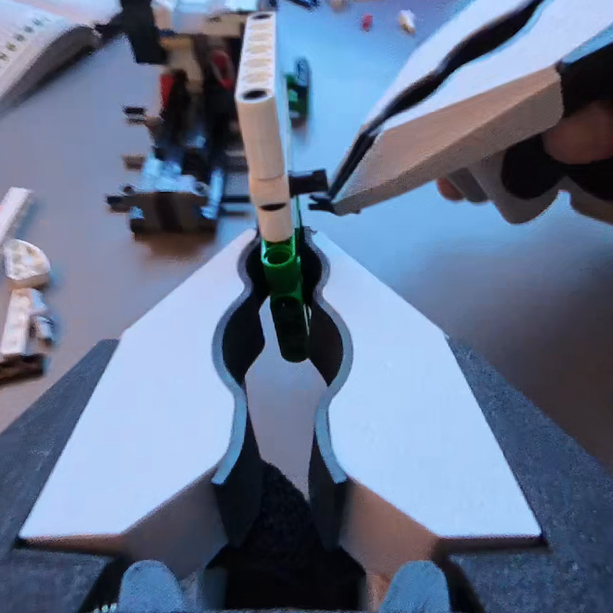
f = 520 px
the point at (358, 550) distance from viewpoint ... 77 millimeters
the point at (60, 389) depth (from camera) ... 84 millimeters
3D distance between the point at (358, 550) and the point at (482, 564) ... 20 millimeters
